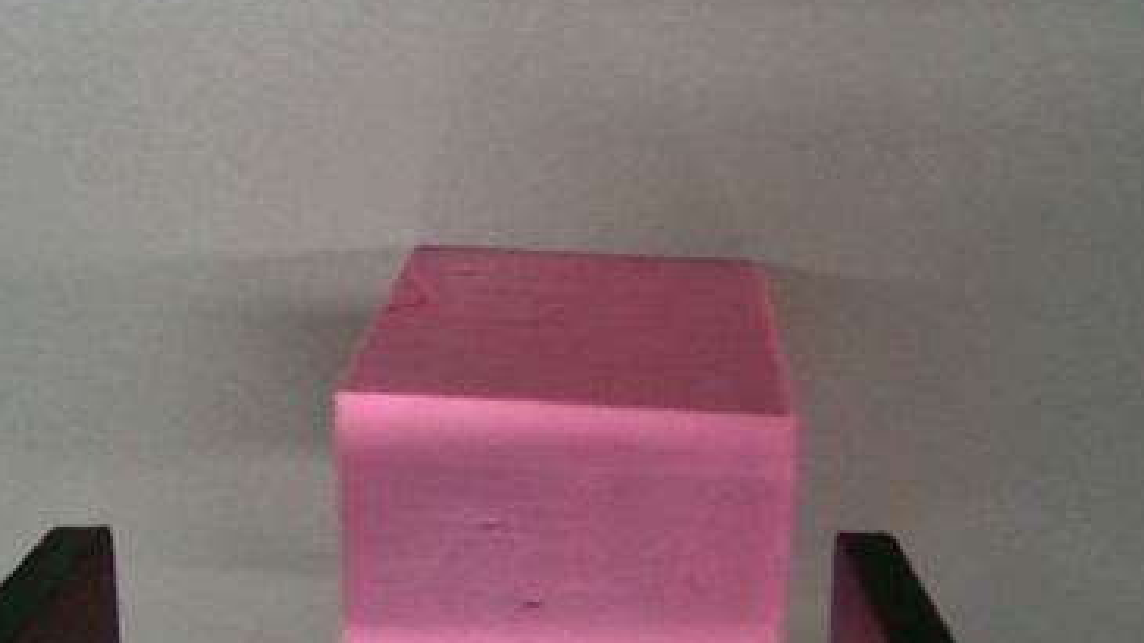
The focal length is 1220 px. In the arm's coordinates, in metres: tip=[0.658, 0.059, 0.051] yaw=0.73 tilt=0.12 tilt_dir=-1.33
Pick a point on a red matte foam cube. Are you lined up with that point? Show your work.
Red matte foam cube: pixel (568, 553)
Where the gripper would land: (472, 601)
Gap right in the image ≈ 0.013 m
Gap up in the image ≈ 0.009 m
Image right, in the arm's axes = (cos(yaw), sin(yaw)) = (cos(0.73), sin(0.73)) = (0.745, 0.667)
Image up, in the arm's axes = (-sin(yaw), cos(yaw)) = (-0.667, 0.745)
Move = gap right × image right + gap up × image up = 0.013 × (0.745, 0.667) + 0.009 × (-0.667, 0.745) = (0.004, 0.015) m
New position = tip + move = (0.658, 0.059) + (0.004, 0.015) = (0.662, 0.074) m
Distance to move = √(0.004² + 0.015²) = 0.016 m
Lined up (within 0.02 m)? 0.016 < 0.02, so yes
